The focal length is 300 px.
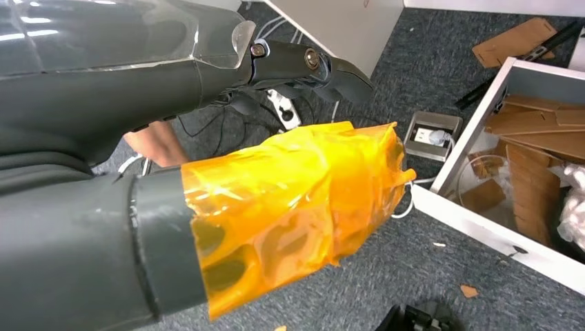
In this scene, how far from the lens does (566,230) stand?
481mm

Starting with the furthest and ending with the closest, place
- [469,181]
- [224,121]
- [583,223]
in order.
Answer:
[224,121] → [469,181] → [583,223]

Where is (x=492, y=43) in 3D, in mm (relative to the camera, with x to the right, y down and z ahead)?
(499, -311, 739)

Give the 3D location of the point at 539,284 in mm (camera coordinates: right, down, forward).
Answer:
(473, 225, 567)

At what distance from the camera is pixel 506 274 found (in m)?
0.59

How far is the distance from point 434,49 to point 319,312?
756 mm

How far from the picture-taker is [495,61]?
2.361 feet

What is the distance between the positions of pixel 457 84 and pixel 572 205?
14.97 inches

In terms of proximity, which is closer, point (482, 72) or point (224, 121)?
point (482, 72)

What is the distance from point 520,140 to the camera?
574 mm

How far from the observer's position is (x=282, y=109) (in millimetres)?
931

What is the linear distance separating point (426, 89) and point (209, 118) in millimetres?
764

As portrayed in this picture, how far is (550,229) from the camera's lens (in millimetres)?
536

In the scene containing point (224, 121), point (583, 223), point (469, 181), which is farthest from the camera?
point (224, 121)

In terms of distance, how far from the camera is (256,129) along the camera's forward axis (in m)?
1.02

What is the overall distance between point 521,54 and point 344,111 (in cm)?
44.2

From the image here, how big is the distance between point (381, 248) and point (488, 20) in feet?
2.14

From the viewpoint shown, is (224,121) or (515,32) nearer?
(515,32)

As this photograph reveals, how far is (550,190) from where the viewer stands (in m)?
0.56

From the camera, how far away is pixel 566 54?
66.3 centimetres

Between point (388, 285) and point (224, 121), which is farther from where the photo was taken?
point (224, 121)

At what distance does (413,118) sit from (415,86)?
9.7cm

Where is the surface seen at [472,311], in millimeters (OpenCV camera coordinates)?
(365, 293, 599)
